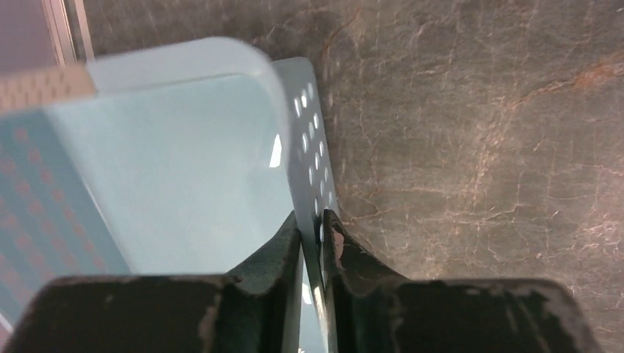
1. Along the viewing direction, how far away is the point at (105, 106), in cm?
20.6 cm
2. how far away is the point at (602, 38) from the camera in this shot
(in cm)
13.6 cm
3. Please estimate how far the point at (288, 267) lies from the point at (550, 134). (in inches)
6.0 in
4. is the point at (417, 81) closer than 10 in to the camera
yes
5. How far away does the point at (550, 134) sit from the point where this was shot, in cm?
15.7 cm
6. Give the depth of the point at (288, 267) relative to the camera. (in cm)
8.4 cm
